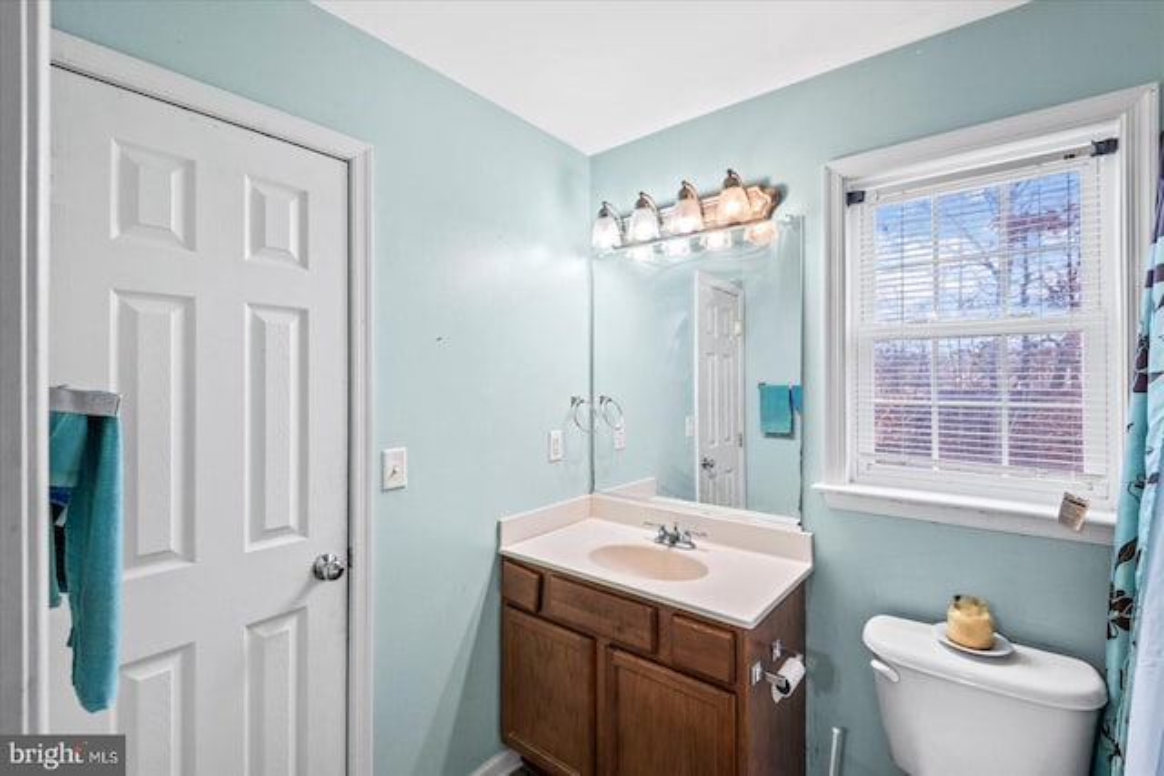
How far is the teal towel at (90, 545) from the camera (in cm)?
62.5
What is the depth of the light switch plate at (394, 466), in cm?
160.8
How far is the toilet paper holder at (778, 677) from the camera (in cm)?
148.9
